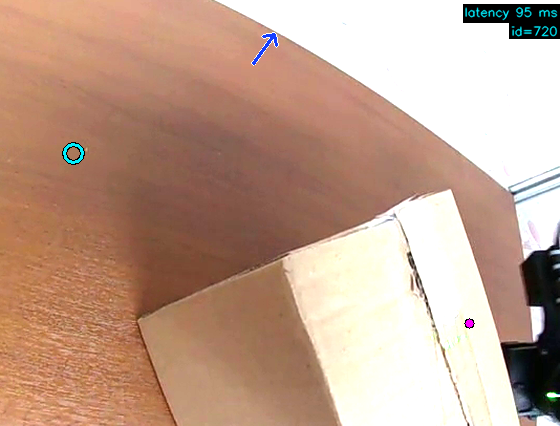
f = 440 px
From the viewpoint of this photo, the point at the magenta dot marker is 20.2 centimeters away.
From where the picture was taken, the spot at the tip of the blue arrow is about 45.9 centimeters away.
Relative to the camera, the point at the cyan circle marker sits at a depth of 28.1 centimeters.
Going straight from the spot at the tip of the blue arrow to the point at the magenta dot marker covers 37.3 centimeters.
